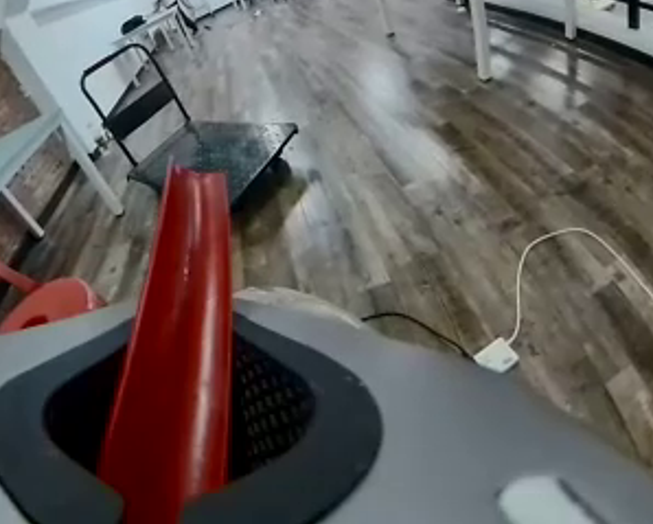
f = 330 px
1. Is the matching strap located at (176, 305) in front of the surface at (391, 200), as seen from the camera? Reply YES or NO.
YES
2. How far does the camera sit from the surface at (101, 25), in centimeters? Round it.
Roughly 277 centimeters.
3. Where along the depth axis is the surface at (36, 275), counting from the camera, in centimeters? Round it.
Roughly 144 centimeters.
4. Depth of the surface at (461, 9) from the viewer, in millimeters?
Around 2202 millimeters.
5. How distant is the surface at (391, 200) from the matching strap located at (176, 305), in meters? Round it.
approx 1.30 meters
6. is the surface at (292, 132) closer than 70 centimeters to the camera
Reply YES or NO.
NO
